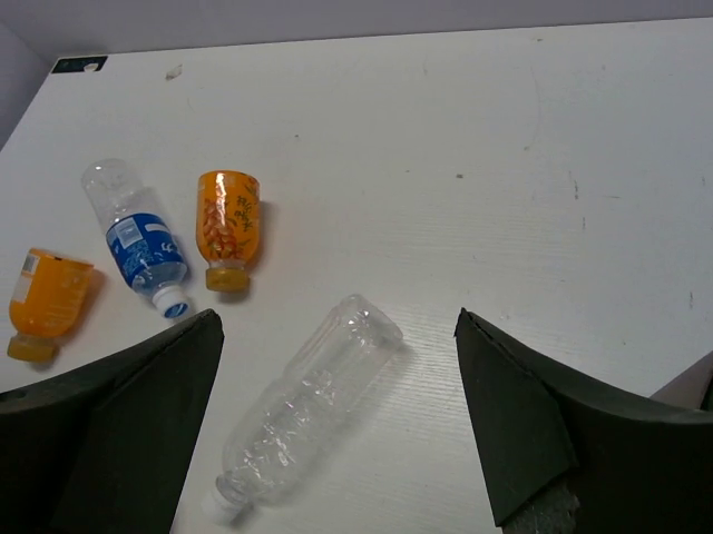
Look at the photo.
Operator: Would pushing the bottle located at (271, 450) toward the gripper mean moving it leftward in the camera's view?
(A) yes (B) no
Robot: B
Operator: Swiping the bottle located at (271, 450) toward the gripper: right or left, from the camera's view?
(A) left (B) right
Robot: B
